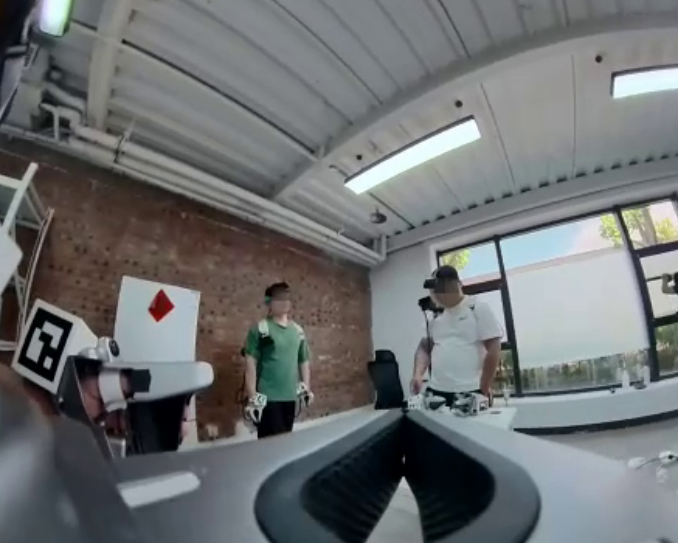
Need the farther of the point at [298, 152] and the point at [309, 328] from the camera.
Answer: Between the point at [298, 152] and the point at [309, 328], the more distant from the lens is the point at [309, 328].
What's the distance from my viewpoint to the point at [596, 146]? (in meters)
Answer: The depth of the point at [596, 146] is 1.27 meters.
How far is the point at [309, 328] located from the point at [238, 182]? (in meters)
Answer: Straight-line distance, the point at [309, 328] to the point at [238, 182]: 1.84 meters.
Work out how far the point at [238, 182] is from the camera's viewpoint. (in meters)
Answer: The distance from the camera to the point at [238, 182] is 2.57 meters.
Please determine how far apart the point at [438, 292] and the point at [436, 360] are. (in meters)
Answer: The segment joining the point at [438, 292] and the point at [436, 360] has a length of 0.42 meters.
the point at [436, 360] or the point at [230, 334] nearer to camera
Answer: Between the point at [436, 360] and the point at [230, 334], the one more in the foreground is the point at [436, 360].
